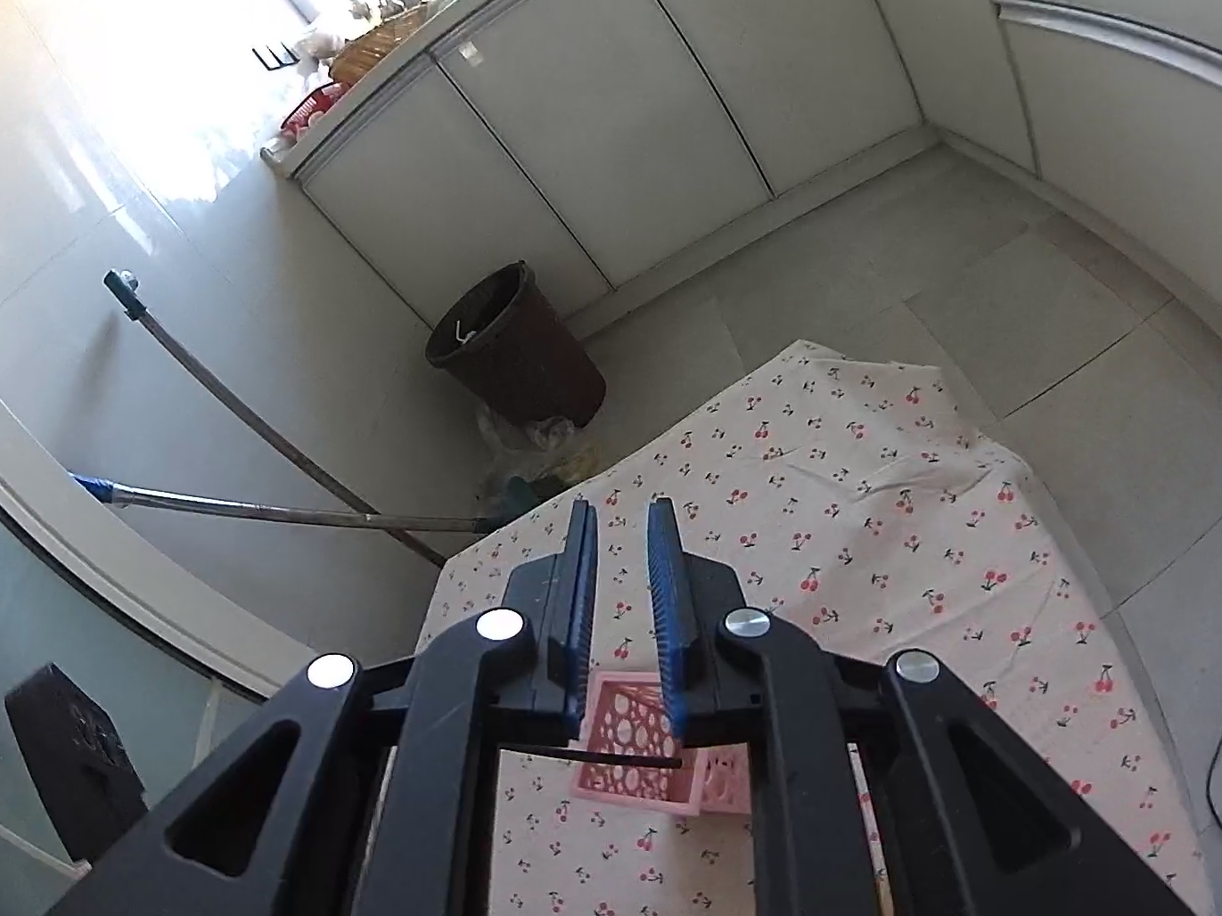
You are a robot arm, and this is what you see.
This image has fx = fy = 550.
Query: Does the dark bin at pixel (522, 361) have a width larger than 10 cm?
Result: yep
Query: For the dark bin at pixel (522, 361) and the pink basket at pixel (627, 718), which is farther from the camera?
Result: Measured from the camera, the farther of the dark bin at pixel (522, 361) and the pink basket at pixel (627, 718) is the dark bin.
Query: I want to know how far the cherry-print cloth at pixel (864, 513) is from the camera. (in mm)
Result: Looking through the camera, the cherry-print cloth at pixel (864, 513) is about 353 mm away.
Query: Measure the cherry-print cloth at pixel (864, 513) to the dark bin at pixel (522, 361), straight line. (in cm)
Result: A straight line from the cherry-print cloth at pixel (864, 513) to the dark bin at pixel (522, 361) would be 71.2 cm long.
